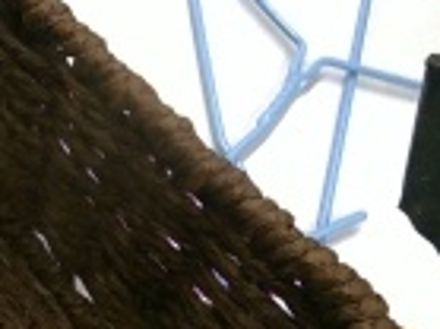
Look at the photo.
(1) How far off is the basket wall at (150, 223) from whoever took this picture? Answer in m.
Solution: Close to 0.160 m.
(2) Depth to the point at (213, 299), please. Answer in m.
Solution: The depth is 0.158 m.
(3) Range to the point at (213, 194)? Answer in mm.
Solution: The camera is 135 mm from the point at (213, 194).
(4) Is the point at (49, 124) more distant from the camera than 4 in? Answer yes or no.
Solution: yes
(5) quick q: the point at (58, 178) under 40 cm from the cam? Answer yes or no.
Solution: yes
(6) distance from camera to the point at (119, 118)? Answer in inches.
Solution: Somewhere near 5.7 in.
